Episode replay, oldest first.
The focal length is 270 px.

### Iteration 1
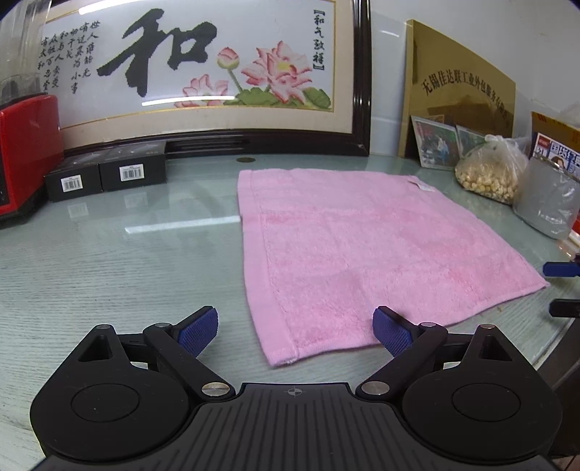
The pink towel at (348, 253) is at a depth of 233 millimeters.

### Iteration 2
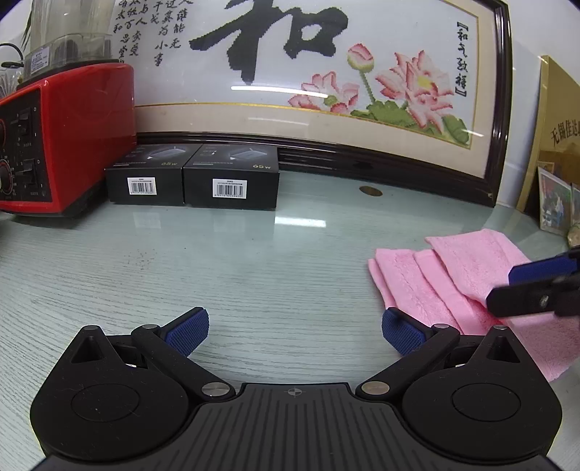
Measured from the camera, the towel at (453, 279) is 197 millimeters away.
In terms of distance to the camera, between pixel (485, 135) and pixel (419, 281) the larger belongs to pixel (485, 135).
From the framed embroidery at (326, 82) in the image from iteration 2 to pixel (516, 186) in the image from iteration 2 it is 507 millimeters.

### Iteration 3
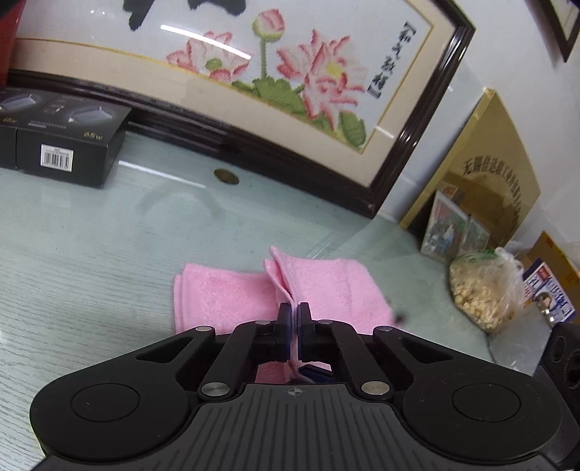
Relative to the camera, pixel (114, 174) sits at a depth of 222 millimeters.
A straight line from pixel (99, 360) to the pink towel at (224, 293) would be 99 millimeters long.
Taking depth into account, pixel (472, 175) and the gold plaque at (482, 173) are 44 millimeters apart.
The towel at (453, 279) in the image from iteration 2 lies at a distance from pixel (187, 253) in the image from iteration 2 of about 227 millimeters.
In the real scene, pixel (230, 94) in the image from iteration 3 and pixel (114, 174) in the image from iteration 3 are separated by 178 millimeters, point to point.
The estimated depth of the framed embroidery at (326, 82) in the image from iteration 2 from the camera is 356 millimeters.
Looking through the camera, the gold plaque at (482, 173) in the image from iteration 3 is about 541 millimeters away.
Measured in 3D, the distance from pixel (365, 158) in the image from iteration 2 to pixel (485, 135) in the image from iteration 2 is 250 millimeters.
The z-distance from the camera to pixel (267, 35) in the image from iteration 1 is 422 millimeters.
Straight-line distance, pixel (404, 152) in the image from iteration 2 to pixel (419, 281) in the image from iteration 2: 276 millimeters.
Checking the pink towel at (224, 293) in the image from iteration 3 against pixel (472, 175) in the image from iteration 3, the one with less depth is the pink towel at (224, 293) in the image from iteration 3.
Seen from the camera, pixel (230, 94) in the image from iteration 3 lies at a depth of 305 millimeters.
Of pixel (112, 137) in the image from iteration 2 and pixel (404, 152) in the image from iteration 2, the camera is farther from pixel (404, 152) in the image from iteration 2.
